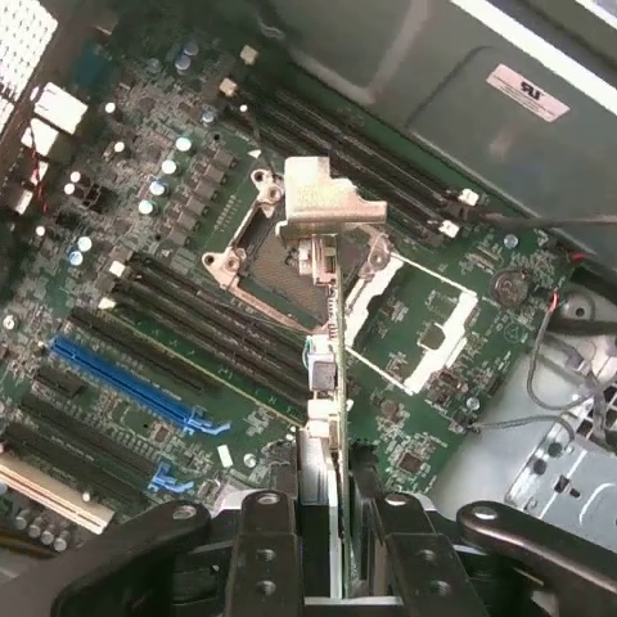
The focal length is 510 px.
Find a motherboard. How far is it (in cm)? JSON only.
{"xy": [140, 375], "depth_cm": 30.2}
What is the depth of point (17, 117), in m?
0.252
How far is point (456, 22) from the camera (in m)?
0.172
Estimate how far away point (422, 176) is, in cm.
29.0
